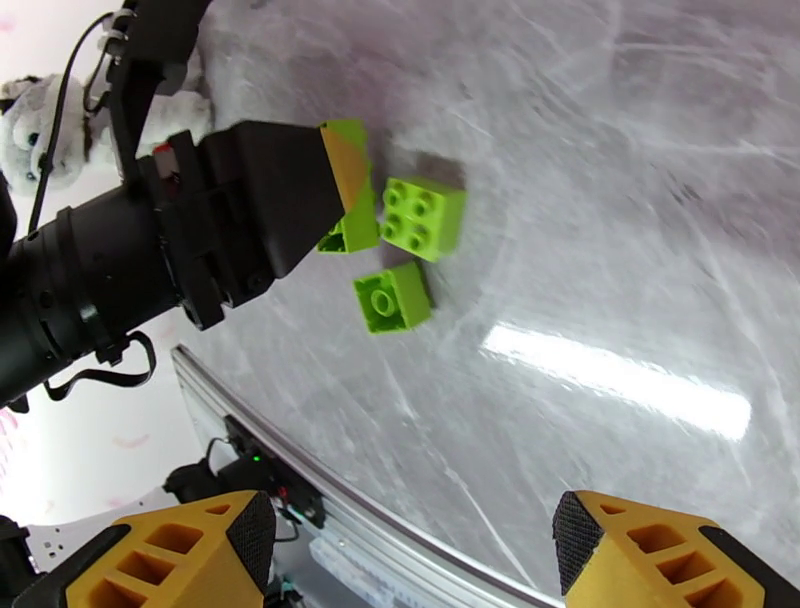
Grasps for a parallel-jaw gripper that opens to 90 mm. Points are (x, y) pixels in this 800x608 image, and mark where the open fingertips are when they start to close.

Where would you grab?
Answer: [[371, 230], [409, 359]]

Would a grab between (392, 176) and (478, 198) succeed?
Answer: Yes

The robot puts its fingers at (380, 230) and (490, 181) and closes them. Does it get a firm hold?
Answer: Yes

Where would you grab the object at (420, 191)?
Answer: [[376, 157], [475, 290]]

